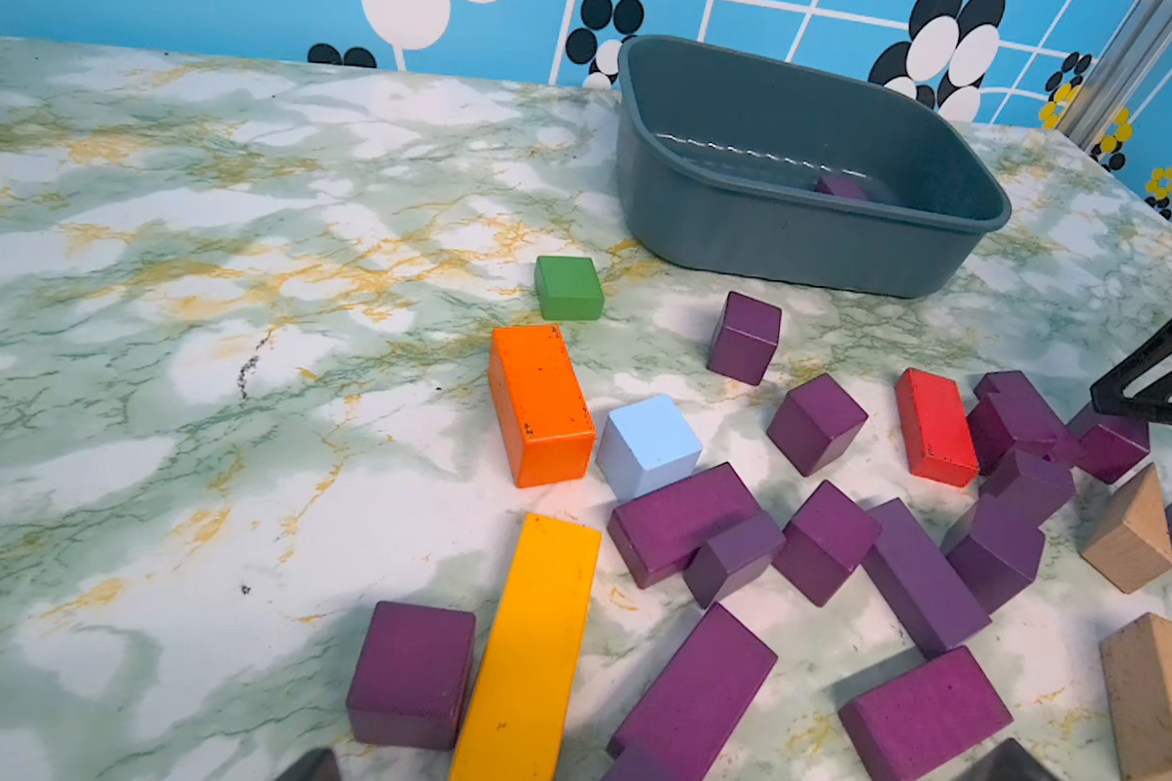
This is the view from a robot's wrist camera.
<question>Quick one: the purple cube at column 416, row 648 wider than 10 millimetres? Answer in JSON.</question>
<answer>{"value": true}</answer>
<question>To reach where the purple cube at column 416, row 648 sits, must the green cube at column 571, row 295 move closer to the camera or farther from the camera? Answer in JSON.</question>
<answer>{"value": "closer"}</answer>
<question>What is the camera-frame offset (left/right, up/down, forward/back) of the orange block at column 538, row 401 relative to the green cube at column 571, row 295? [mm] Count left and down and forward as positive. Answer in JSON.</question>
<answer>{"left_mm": 5, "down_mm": 51, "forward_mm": -70}</answer>
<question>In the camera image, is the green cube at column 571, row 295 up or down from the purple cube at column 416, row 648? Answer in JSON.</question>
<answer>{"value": "up"}</answer>
